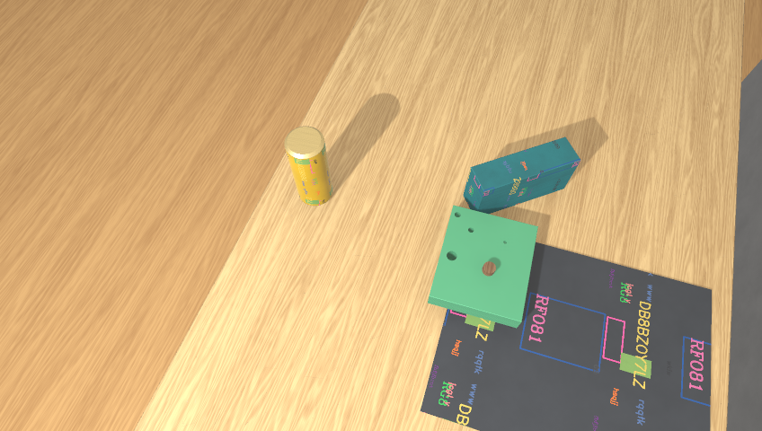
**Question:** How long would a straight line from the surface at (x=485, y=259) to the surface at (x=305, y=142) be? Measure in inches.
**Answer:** 11.4

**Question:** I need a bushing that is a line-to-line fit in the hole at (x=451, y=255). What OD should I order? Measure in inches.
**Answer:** 0.6

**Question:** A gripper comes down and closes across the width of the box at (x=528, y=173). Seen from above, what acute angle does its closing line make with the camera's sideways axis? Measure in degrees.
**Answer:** 71

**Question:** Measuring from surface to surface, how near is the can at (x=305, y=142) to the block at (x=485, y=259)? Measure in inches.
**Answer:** 7.2

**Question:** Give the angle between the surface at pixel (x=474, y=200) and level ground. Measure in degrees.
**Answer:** 90

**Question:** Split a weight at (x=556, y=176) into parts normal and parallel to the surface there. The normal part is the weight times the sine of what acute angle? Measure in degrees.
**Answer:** 0

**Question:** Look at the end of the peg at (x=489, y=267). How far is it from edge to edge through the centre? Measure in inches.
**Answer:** 0.7

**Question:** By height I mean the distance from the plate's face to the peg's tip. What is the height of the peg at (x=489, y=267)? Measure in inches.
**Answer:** 0.4

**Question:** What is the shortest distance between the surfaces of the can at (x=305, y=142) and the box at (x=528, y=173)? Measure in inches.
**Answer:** 7.9

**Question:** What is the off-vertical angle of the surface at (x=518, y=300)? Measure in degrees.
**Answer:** 90

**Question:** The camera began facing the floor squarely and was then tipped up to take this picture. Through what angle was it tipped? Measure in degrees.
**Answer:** 28

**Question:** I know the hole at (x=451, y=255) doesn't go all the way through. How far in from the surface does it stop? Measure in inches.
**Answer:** 1.0

